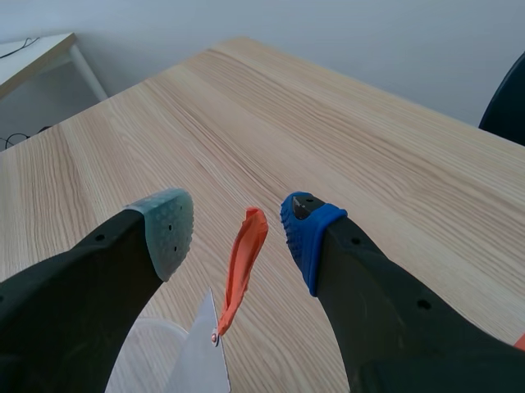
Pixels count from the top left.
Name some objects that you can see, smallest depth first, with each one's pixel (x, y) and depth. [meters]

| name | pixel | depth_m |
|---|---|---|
| orange object | [248, 244] | 0.108 |
| clear plastic lid | [147, 358] | 0.257 |
| white table | [49, 52] | 0.901 |

